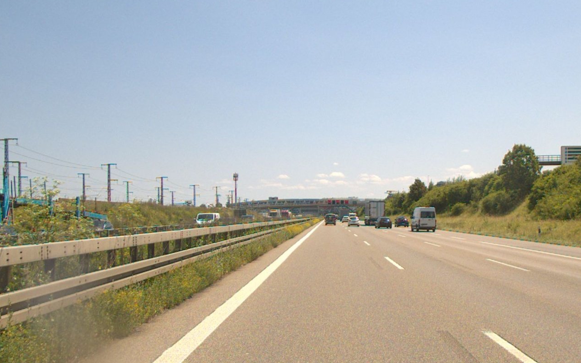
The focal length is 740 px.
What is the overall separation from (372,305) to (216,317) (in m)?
2.90

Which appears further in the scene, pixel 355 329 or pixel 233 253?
pixel 233 253

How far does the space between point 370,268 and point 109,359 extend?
14115 mm

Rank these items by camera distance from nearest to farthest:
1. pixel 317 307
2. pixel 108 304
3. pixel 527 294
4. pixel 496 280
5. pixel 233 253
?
1. pixel 108 304
2. pixel 317 307
3. pixel 527 294
4. pixel 496 280
5. pixel 233 253

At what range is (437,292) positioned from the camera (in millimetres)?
14650

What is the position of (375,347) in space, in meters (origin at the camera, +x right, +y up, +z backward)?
(0.99, -1.84, -8.46)

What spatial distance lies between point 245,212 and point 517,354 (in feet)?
77.2

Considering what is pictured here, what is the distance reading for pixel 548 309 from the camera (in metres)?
12.0

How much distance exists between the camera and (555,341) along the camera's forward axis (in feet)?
29.0

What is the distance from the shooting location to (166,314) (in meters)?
11.5

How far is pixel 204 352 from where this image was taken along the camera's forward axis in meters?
8.26

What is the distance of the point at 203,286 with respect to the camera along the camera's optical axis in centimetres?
1506

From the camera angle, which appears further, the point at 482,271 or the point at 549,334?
the point at 482,271

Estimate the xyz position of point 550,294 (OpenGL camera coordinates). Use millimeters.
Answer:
(5189, -2146, -14327)

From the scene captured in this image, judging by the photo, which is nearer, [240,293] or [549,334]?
[549,334]

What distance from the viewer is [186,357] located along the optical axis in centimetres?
800

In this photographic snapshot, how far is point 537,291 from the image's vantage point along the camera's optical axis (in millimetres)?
14772

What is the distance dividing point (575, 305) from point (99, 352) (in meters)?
8.18

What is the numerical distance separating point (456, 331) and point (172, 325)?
3888 millimetres

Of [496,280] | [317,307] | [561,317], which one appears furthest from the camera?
[496,280]

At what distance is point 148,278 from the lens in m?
12.5

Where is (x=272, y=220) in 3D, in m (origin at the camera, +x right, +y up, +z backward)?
(-1.13, -2.28, -45.84)

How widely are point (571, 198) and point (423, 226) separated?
17656mm
